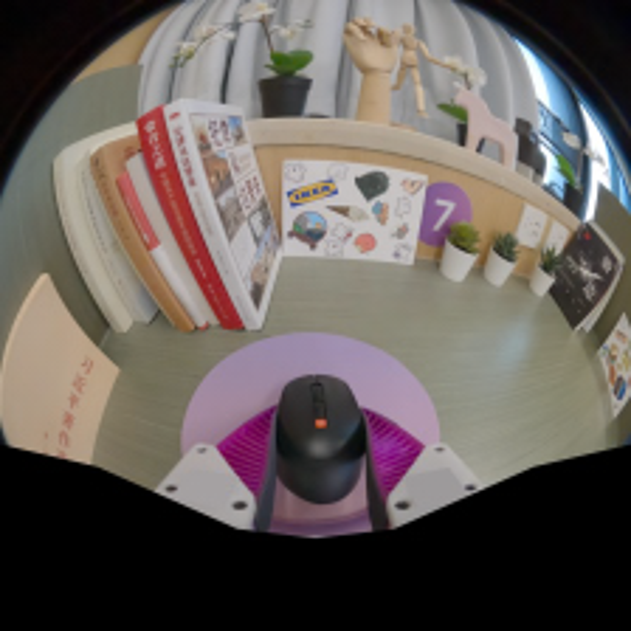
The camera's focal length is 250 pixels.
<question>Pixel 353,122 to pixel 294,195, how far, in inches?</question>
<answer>5.5 inches</answer>
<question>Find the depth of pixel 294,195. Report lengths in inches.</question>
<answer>12.7 inches</answer>
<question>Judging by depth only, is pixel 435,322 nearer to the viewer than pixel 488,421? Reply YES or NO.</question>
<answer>NO</answer>
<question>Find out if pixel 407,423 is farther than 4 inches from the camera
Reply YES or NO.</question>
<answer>YES</answer>
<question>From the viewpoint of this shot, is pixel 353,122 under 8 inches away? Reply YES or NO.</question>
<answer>NO</answer>
